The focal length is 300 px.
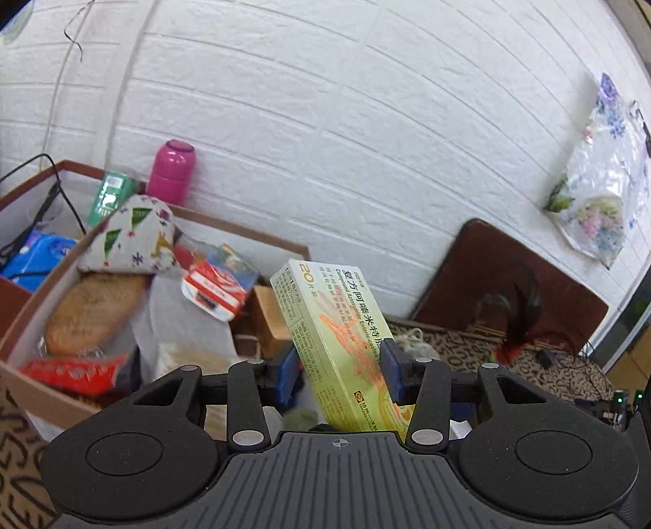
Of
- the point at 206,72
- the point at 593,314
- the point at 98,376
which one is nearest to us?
the point at 98,376

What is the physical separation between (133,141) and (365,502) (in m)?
0.520

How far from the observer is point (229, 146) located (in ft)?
1.376

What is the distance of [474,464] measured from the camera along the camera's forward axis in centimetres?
4.7

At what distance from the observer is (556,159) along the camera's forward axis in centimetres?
48.9

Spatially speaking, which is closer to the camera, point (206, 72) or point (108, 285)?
point (108, 285)

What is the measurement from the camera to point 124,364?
182 mm

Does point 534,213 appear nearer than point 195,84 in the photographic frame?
No

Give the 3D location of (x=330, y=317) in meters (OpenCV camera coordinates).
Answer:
(0.002, 0.025, 0.144)

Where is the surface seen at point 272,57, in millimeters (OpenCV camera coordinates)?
(-79, -298, 360)

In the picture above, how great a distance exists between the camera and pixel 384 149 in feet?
1.491

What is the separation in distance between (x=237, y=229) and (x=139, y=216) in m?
0.144

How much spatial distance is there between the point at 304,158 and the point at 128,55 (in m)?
0.340

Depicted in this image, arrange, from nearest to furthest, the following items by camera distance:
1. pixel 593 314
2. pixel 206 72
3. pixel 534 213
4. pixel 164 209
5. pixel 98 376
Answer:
1. pixel 98 376
2. pixel 164 209
3. pixel 206 72
4. pixel 534 213
5. pixel 593 314

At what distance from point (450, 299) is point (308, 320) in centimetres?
54.7

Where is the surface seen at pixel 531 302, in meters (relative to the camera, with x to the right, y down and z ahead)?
(0.444, 0.078, 0.546)

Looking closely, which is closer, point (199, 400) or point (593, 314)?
point (199, 400)

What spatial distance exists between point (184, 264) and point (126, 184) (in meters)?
0.165

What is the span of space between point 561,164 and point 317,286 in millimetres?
671

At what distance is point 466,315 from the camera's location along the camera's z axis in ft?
2.099

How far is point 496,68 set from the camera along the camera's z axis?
1.279 ft

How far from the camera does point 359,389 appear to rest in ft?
0.416

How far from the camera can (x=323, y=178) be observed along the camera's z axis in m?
0.467
